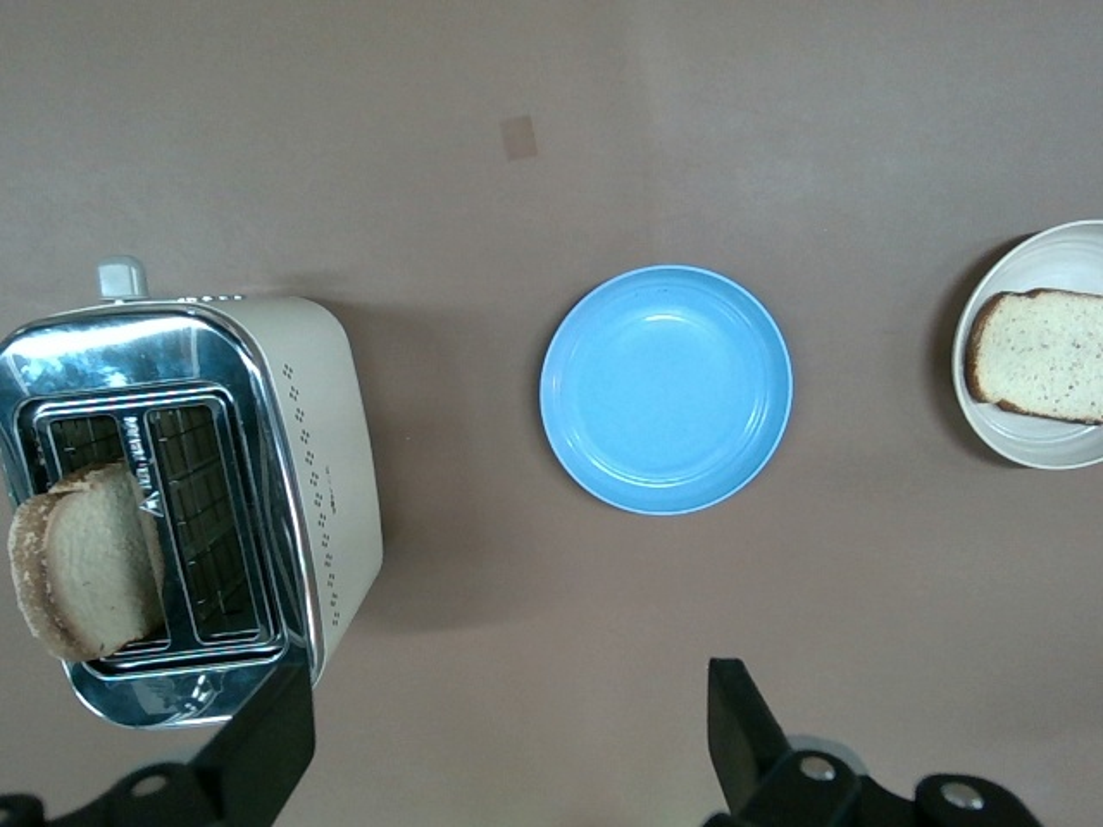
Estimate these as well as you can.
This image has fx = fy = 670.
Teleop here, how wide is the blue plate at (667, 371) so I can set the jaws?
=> The span of the blue plate at (667, 371) from edge to edge is 20.1 centimeters.
